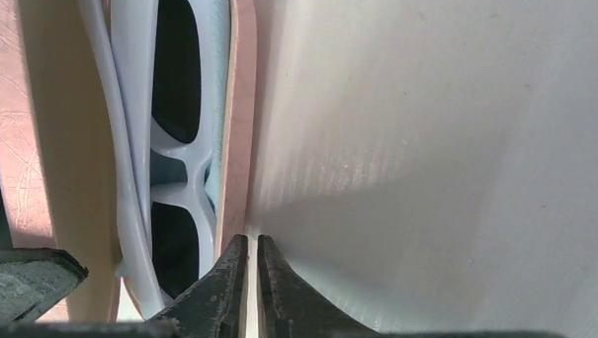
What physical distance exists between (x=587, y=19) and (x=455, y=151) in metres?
0.033

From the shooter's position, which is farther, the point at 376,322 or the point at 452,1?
the point at 376,322

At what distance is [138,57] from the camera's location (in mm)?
125

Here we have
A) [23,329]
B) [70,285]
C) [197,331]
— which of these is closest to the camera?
[23,329]

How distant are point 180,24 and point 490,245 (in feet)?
0.345

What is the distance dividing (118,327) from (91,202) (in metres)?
0.109

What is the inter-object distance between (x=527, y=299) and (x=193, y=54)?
11.1 centimetres

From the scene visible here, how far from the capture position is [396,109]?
106 mm

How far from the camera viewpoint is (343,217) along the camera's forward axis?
0.125 metres

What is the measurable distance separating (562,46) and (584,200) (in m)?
0.029

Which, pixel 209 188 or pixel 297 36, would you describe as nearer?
pixel 297 36

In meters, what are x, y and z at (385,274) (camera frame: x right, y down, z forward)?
(0.024, 0.029, 0.120)

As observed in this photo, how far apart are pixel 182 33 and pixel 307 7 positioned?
4.1cm

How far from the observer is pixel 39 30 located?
3.80 inches

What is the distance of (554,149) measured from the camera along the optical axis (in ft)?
0.288

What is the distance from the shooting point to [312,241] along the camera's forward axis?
0.134m

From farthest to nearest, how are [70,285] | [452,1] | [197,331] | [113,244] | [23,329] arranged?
1. [113,244]
2. [70,285]
3. [452,1]
4. [197,331]
5. [23,329]

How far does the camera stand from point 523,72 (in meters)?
0.088

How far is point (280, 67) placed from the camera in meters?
0.126

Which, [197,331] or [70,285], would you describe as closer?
[197,331]

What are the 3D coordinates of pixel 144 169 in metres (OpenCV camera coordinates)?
(-0.052, 0.000, 0.139)

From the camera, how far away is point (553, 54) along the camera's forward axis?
85 mm

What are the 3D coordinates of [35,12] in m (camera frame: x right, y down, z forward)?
(-0.061, -0.037, 0.095)
